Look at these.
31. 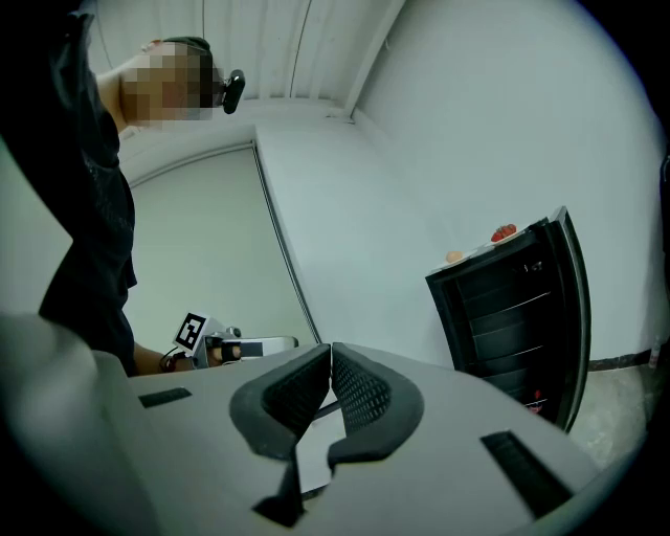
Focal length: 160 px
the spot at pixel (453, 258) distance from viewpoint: 40.5 cm
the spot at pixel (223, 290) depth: 79.8 cm
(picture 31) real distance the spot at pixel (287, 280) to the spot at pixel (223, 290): 38.3 cm
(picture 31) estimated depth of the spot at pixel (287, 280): 93.0 cm
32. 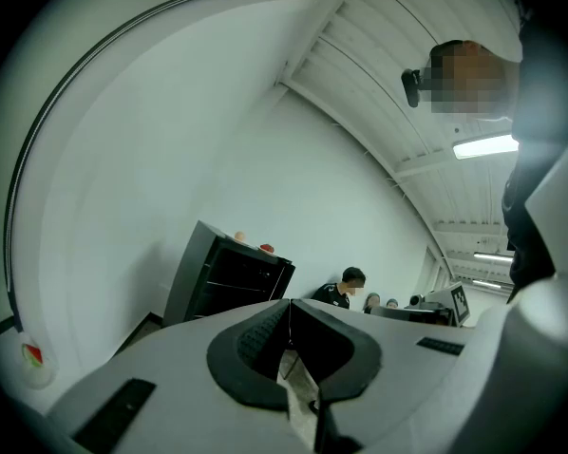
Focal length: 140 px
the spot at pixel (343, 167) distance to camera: 154.8 cm
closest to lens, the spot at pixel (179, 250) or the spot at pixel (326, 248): the spot at pixel (179, 250)
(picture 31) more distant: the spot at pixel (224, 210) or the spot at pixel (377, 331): the spot at pixel (224, 210)
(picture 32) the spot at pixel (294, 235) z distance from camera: 135.8 cm
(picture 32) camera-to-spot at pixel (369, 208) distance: 170.0 cm
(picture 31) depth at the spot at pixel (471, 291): 56.4 cm
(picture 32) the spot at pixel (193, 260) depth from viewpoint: 52.5 cm
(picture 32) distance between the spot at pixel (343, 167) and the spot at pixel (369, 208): 64.5 cm
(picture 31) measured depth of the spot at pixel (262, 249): 93.2 cm
